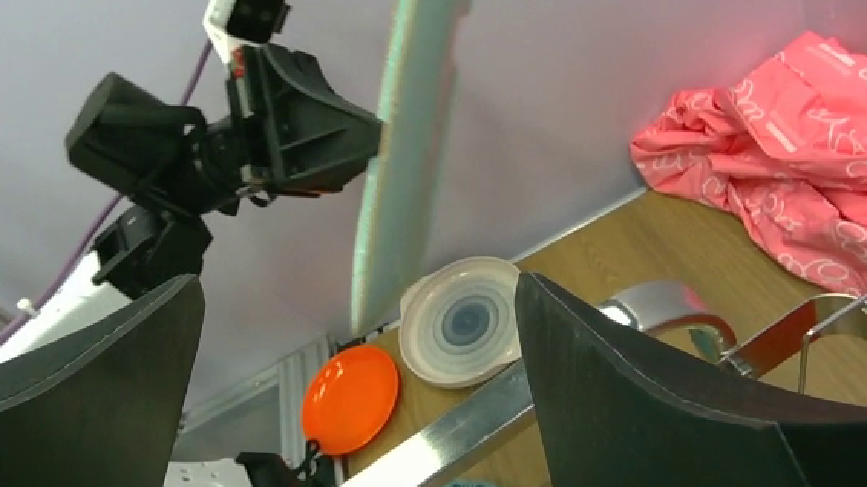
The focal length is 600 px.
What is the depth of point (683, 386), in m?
0.08
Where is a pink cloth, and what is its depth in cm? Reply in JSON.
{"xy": [769, 149], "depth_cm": 58.0}
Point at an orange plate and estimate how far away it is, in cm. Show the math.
Position in the image: (348, 406)
Opposite edges: (317, 439), (388, 354)
Apparent size = √((388 - 317)² + (439 - 354)²) = 111 px
Real size ≈ 14.1 cm
Depth = focal length · real size / apparent size = 600 · 14.1 / 111 = 76.2 cm
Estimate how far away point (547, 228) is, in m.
0.84
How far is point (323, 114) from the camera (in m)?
0.39
